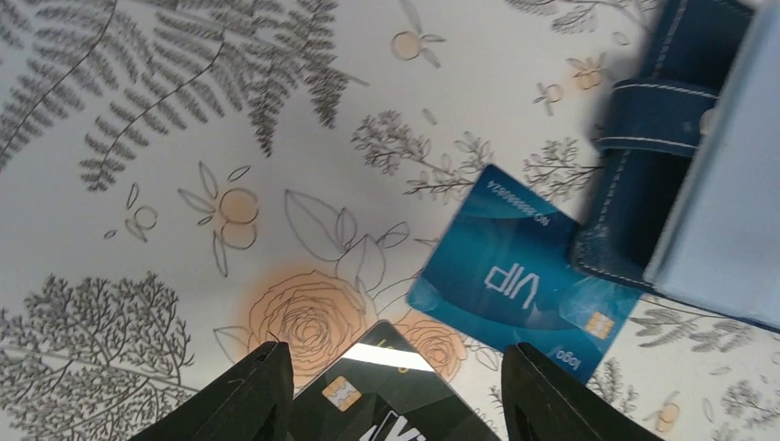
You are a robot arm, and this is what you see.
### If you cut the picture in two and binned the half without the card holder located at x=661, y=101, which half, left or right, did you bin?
left

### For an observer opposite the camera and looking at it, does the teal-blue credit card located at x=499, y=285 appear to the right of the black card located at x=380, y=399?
no

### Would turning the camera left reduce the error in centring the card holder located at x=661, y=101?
no

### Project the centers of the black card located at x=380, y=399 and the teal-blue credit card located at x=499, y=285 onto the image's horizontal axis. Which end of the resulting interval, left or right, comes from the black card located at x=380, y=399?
left

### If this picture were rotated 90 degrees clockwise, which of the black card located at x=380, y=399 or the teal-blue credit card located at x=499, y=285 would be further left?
the black card

